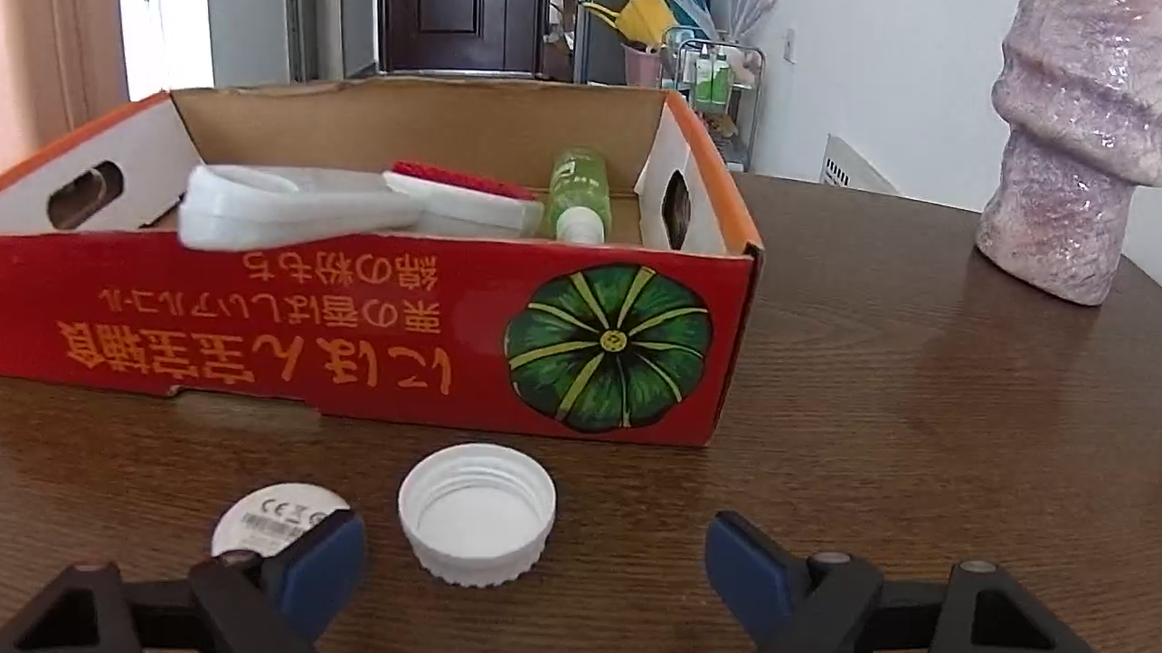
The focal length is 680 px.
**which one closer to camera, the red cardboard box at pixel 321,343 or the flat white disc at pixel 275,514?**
The flat white disc, I think.

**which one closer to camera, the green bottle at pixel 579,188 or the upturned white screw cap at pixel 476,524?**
The upturned white screw cap, I think.

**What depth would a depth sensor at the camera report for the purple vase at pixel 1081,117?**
Its depth is about 27.4 centimetres.

